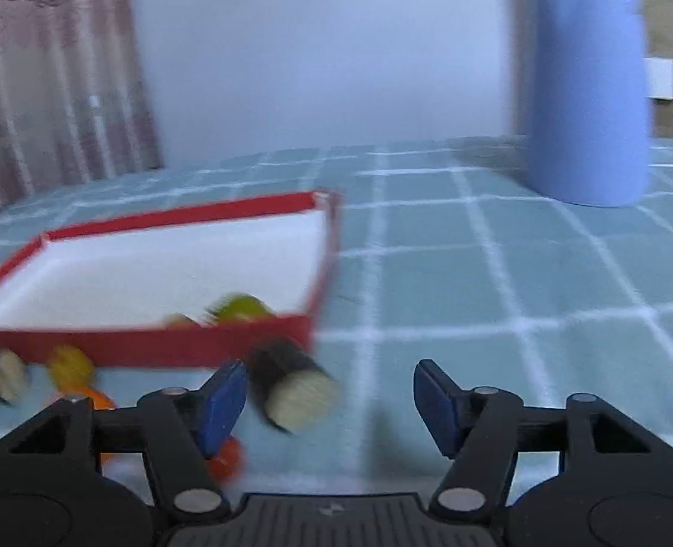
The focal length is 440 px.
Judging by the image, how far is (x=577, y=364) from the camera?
0.679 ft

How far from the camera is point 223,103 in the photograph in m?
1.240

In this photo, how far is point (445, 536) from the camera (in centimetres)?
5.0

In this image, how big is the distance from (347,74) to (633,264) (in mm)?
963

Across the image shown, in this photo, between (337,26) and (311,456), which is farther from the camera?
(337,26)

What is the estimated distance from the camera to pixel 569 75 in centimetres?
34.9

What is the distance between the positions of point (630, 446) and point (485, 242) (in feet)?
0.942

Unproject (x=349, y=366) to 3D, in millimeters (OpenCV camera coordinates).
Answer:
(7, 50, 236)

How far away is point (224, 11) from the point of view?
43.05 inches

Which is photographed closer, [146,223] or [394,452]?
[394,452]

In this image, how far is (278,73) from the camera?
44.89 inches

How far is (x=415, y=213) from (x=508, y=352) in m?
0.207

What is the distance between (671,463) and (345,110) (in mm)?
1169

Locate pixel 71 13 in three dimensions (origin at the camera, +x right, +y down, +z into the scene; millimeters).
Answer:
(-808, -787, 1021)

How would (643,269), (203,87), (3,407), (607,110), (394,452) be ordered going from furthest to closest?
(203,87)
(607,110)
(643,269)
(3,407)
(394,452)

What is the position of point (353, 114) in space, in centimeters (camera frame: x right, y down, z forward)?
(4.6, -41.6, 112.7)

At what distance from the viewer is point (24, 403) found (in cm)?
22.2

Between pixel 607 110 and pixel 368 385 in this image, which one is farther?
pixel 607 110

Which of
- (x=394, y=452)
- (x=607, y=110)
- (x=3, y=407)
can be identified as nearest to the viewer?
(x=394, y=452)

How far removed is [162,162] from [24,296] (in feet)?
3.872

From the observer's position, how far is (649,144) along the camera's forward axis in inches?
14.38

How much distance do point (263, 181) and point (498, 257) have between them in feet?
1.114

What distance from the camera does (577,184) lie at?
0.385 meters
